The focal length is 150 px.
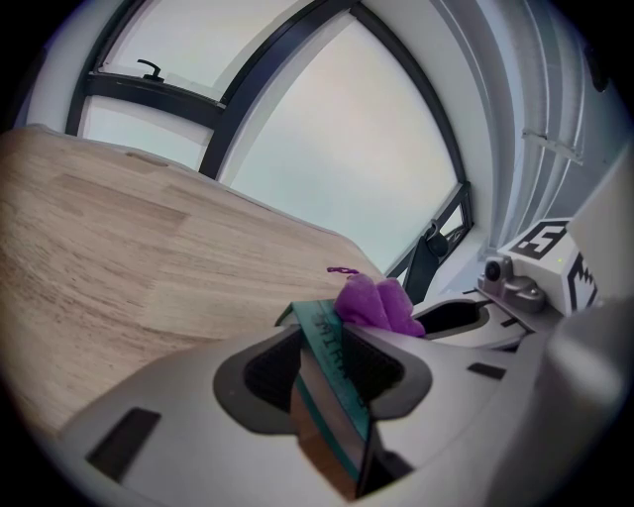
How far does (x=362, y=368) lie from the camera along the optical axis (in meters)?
0.082

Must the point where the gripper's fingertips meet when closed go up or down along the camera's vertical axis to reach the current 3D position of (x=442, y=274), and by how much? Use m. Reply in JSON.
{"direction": "down", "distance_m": 0.196}

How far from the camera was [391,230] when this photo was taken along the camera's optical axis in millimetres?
1114

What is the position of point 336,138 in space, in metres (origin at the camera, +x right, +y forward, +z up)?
(0.089, 0.613, 0.561)

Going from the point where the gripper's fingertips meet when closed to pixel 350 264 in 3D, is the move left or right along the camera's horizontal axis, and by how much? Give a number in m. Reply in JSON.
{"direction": "right", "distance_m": 0.071}

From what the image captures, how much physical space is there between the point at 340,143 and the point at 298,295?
2.507ft

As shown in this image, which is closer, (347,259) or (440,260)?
(347,259)

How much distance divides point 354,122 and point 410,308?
0.845 m

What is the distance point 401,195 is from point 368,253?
20.28 inches

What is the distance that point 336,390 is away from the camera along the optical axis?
0.086 metres

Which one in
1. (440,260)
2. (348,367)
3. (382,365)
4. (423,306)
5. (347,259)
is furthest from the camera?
(440,260)

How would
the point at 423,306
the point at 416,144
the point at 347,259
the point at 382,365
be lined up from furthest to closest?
the point at 416,144, the point at 347,259, the point at 423,306, the point at 382,365

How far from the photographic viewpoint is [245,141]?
518 millimetres

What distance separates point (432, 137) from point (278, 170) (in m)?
1.021

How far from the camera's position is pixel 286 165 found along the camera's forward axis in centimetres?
64.1

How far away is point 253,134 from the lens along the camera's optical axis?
51.1 centimetres

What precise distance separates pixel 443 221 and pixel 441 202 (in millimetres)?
174

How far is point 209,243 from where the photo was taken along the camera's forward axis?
15.1cm

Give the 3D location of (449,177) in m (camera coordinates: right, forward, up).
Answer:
(1.108, 0.938, 0.646)

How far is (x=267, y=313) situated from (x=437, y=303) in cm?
16.4

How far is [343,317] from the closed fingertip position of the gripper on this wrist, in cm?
1.6

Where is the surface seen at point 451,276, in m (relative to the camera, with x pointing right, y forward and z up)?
(1.548, 1.389, -0.265)

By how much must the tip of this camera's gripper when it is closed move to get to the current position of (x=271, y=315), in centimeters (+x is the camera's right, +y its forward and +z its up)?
(-5.2, 2.3, -0.5)

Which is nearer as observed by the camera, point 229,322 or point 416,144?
point 229,322

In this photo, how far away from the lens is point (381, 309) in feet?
0.318

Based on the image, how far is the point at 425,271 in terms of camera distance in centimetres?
76.5

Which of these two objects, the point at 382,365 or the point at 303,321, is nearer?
the point at 382,365
